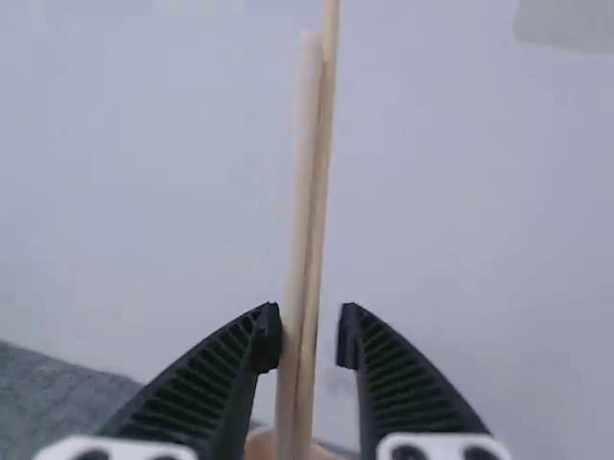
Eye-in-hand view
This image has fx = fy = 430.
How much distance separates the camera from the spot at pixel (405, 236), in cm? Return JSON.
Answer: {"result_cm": 27.8}
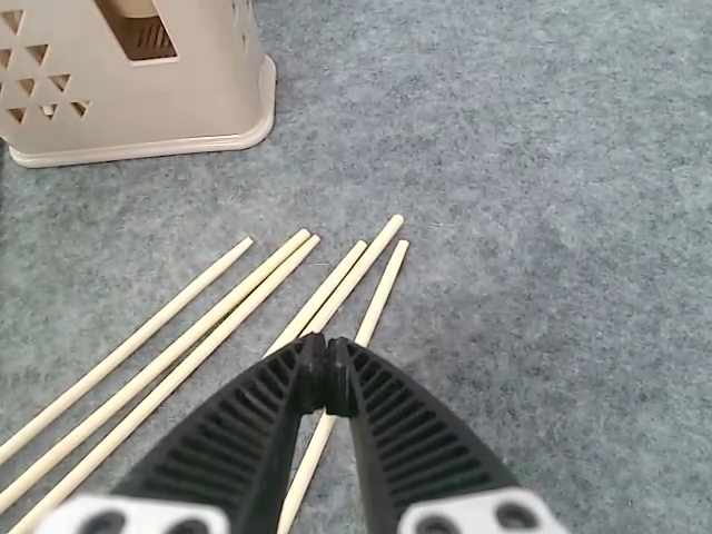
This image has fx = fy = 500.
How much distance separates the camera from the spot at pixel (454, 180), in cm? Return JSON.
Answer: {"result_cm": 23.6}
